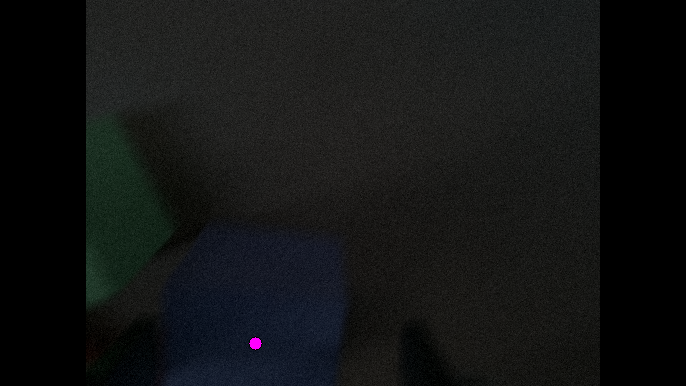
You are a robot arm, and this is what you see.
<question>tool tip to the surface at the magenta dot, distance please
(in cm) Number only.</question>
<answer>2.8</answer>
